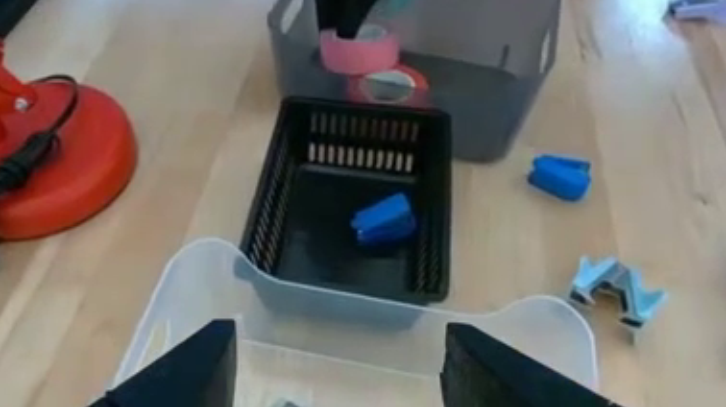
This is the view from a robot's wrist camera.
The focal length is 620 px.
[INFO] estimated depth of the point at 552,4: 51.0 centimeters
[INFO] depth at the point at 2,363: 33.1 centimeters
[INFO] the point at 394,356 depth (from camera): 35.3 centimeters
